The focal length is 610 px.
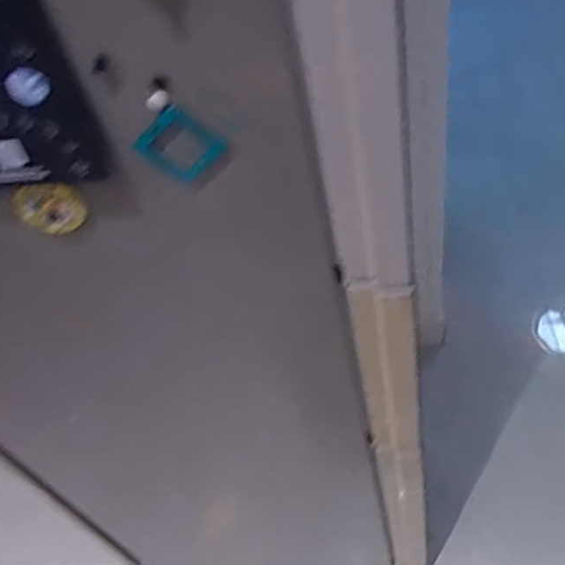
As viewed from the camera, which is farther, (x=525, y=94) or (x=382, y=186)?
(x=525, y=94)

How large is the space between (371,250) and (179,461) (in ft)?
3.333

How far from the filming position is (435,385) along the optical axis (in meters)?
1.559

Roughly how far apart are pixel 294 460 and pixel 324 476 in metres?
0.089

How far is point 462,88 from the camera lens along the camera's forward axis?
6.436ft

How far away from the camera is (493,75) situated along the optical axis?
2.072m

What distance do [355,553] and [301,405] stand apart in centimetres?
39.7

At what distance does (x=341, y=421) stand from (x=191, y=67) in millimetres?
1152

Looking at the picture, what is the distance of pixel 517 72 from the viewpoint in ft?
6.972

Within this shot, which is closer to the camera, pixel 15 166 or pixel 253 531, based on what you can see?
pixel 15 166

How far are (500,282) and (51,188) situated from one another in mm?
1464

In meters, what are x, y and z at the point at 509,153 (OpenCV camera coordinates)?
(0.707, -0.400, 1.871)

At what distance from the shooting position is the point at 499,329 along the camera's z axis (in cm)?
167.9

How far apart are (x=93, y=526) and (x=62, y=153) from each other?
1182 millimetres

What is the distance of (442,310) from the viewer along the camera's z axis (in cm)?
168.4

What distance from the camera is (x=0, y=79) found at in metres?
0.453

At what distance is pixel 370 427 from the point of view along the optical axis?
0.862 m

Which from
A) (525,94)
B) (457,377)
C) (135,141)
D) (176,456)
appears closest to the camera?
(135,141)

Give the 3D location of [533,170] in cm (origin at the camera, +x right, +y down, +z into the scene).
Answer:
(77.2, -34.5, 184.5)

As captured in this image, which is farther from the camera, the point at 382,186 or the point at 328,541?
the point at 328,541

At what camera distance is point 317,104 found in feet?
1.567

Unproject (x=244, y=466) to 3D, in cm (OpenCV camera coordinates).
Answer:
(-9.0, 44.9, 147.9)

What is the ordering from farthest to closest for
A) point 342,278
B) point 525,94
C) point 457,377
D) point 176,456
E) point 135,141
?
point 525,94 → point 457,377 → point 176,456 → point 342,278 → point 135,141
